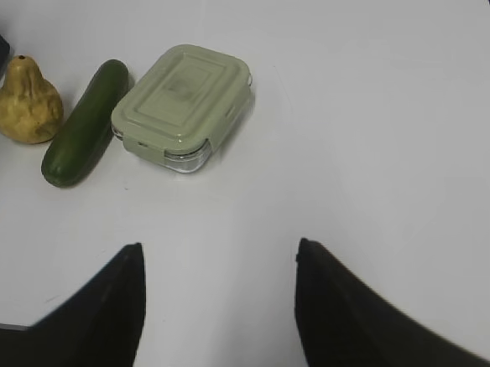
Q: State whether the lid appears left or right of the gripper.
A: Left
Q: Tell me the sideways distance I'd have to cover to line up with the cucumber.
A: 131 millimeters to the left
